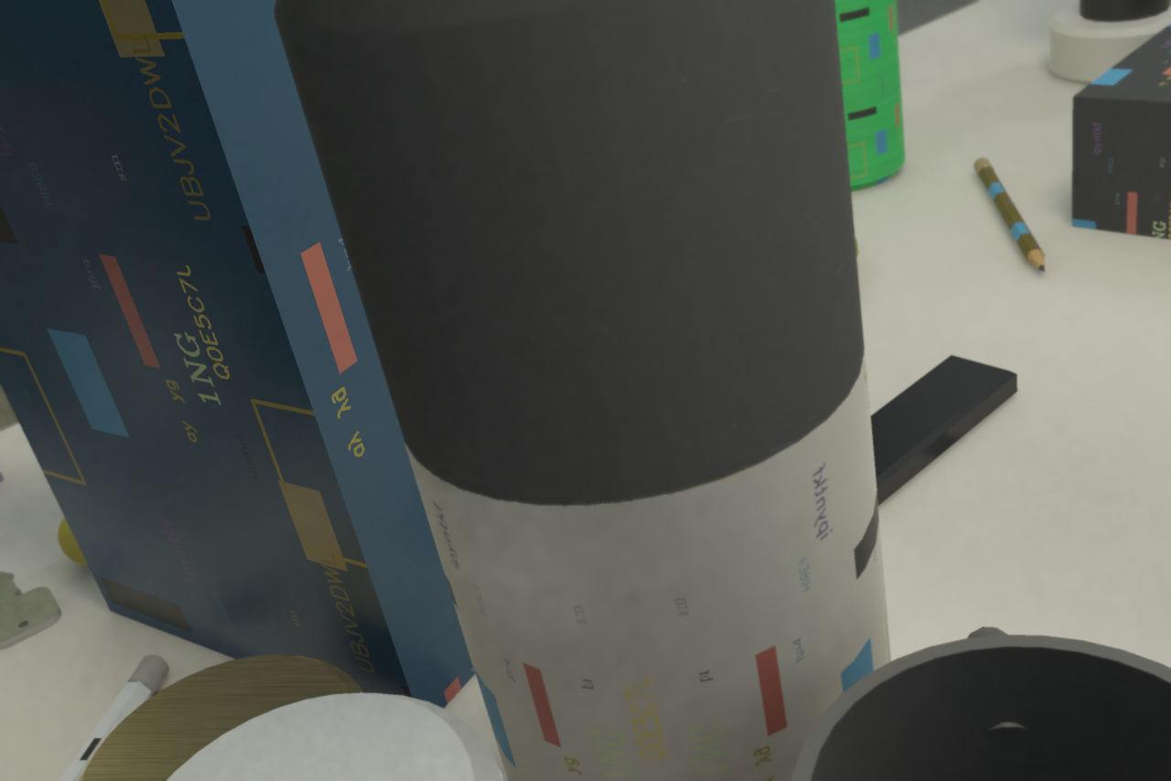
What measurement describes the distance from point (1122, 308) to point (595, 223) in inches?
16.50

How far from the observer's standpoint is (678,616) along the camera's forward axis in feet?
0.677

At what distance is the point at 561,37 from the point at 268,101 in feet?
0.521

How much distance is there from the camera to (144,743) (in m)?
0.348

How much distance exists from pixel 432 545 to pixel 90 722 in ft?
0.473

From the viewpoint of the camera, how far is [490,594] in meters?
0.218

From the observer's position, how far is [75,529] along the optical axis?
0.447 metres

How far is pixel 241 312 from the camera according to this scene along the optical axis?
1.044ft

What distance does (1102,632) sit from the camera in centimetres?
36.4

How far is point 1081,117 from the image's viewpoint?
22.41 inches

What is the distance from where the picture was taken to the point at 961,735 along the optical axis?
220 millimetres

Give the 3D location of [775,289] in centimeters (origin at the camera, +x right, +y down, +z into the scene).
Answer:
(2.9, -1.5, 18.6)

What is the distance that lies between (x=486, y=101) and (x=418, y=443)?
2.75 inches

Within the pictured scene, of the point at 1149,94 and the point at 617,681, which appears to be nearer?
the point at 617,681

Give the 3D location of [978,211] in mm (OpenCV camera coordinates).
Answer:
(203, -93, 635)

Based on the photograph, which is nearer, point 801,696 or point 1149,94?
point 801,696

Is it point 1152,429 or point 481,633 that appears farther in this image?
point 1152,429
